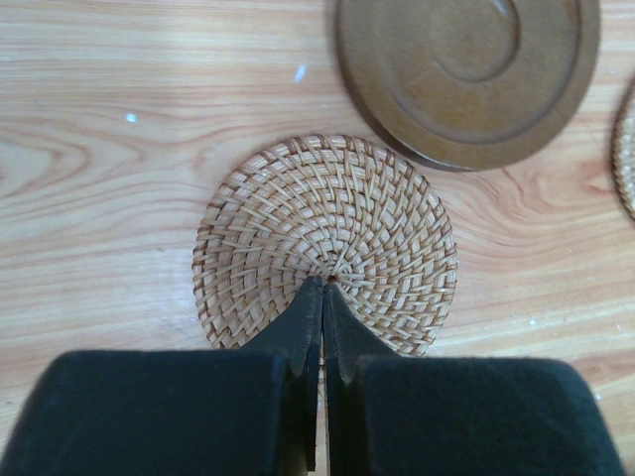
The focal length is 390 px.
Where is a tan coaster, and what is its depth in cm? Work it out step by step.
Pixel: (335, 208)
Opposite edges: (197, 238), (454, 248)
Size in the image = sqrt((454 - 197)^2 + (248 - 238)^2) = 257 px
Physical size ≈ 10.1 cm
Distance from the camera = focal length * physical size / size in the image = 390 * 10.1 / 257 = 15.3 cm
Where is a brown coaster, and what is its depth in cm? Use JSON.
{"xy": [472, 81], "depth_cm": 15.4}
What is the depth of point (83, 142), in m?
0.133
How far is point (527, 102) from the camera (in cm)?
15.7
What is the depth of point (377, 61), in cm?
14.5
